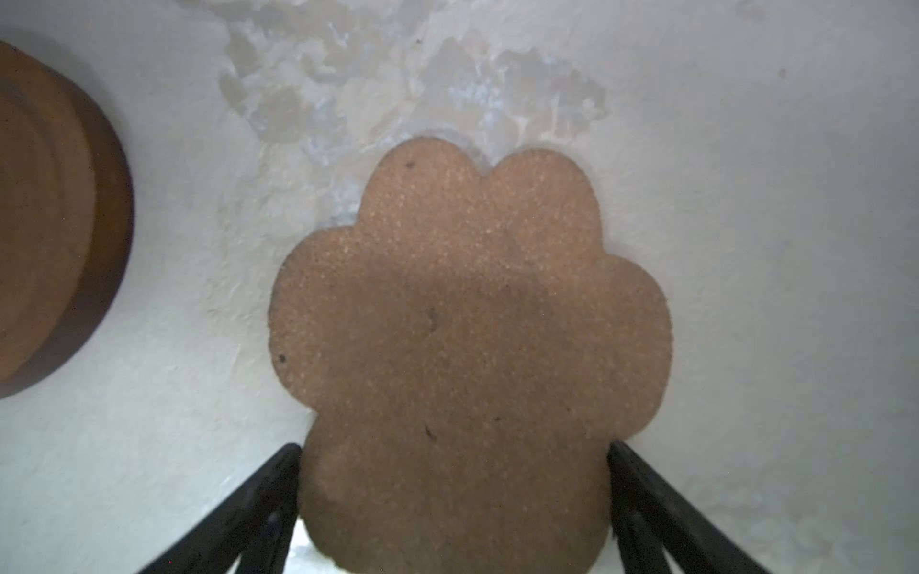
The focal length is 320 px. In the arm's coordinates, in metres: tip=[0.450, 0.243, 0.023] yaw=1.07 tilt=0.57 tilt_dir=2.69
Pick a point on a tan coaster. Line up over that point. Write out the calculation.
Tan coaster: pixel (470, 343)
Spot straight below the gripper: (450, 467)
Error right in the picture ≈ 0.006 m
Error up in the picture ≈ 0.033 m
Picture right, in the arm's axes = (cos(yaw), sin(yaw)) = (cos(1.07), sin(1.07)) = (0.480, 0.877)
Picture up, in the arm's axes = (-sin(yaw), cos(yaw)) = (-0.877, 0.480)
Move = error right × picture right + error up × picture up = 0.006 × (0.480, 0.877) + 0.033 × (-0.877, 0.480) = (-0.026, 0.021) m
Target = tip + move = (0.450, 0.243) + (-0.026, 0.021) = (0.424, 0.264) m
Distance to move = √((-0.026)² + 0.021²) = 0.033 m
Lined up before the move (within 0.02 m)? 0.033 ≥ 0.02, so no
